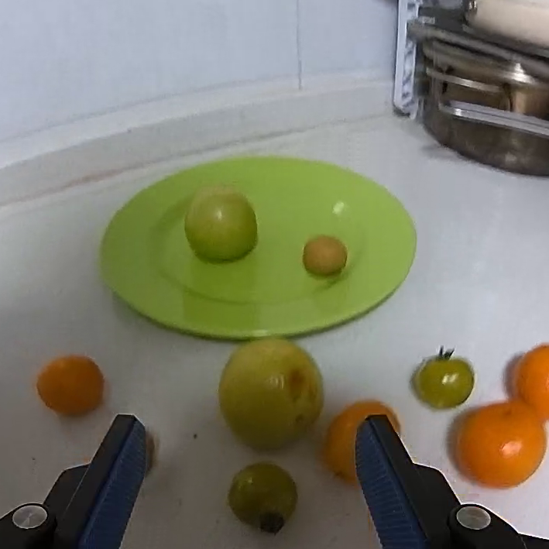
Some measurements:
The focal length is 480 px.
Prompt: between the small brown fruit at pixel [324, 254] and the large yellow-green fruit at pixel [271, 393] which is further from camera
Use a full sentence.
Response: Of the pair the small brown fruit at pixel [324, 254] and the large yellow-green fruit at pixel [271, 393], the one farther out is the small brown fruit.

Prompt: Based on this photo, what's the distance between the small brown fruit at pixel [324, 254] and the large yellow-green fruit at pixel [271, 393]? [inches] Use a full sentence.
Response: The real-world distance between the small brown fruit at pixel [324, 254] and the large yellow-green fruit at pixel [271, 393] is approximately 4.9 inches.

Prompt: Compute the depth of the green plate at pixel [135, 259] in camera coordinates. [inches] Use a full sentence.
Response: The z-distance from the camera to the green plate at pixel [135, 259] is 12.4 inches.

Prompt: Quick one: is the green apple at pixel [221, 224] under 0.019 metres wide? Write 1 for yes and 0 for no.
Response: 0

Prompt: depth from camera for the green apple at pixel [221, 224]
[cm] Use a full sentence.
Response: Looking through the camera, the green apple at pixel [221, 224] is about 30.4 centimetres away.

